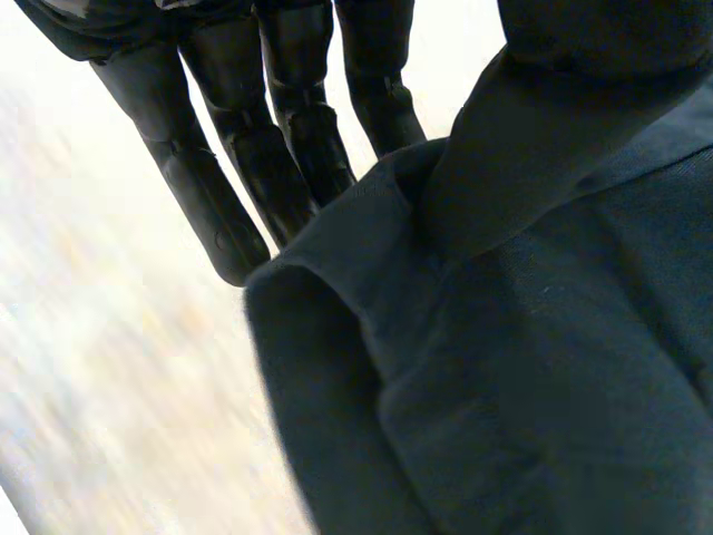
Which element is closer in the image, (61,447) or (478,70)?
(61,447)

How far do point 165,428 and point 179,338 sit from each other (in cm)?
13.5

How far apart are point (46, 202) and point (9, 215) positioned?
0.052 metres

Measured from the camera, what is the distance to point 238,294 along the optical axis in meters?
0.703

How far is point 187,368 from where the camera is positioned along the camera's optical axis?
2.207 ft

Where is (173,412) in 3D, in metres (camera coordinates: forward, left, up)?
(0.660, 0.280, -0.215)

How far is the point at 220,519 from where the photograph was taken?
0.654 metres

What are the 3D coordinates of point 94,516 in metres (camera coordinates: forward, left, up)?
(0.620, 0.376, -0.351)

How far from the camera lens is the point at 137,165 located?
69.7 cm

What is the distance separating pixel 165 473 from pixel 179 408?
3.72 inches

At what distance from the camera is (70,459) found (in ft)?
2.044

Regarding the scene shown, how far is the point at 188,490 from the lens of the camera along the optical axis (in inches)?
25.58

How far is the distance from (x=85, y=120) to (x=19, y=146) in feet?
0.329

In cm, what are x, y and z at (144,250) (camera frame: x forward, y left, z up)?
(68.2, 33.4, 3.3)

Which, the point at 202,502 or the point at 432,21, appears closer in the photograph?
the point at 202,502

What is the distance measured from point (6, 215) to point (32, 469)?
1.216 ft

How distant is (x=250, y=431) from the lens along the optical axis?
680 mm

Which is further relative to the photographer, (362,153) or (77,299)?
(362,153)

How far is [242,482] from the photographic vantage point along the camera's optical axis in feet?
2.189

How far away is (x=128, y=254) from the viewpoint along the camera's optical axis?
2.218 feet

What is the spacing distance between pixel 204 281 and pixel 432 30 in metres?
0.644
